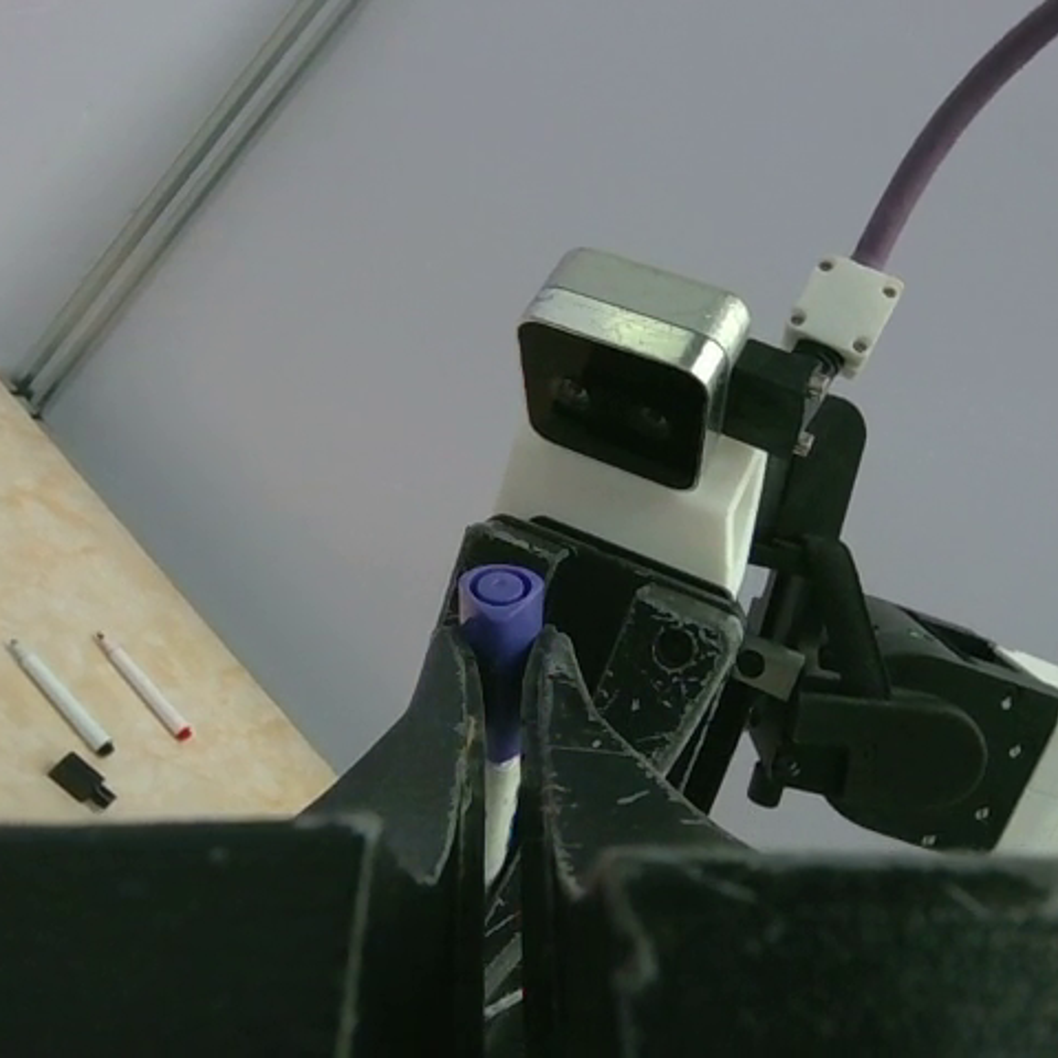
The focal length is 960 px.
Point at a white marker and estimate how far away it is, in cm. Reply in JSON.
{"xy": [34, 666], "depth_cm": 52.5}
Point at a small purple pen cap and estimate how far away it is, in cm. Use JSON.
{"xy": [501, 589], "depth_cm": 14.0}
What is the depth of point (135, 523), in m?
0.819
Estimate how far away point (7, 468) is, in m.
0.671
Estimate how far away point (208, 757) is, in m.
0.586
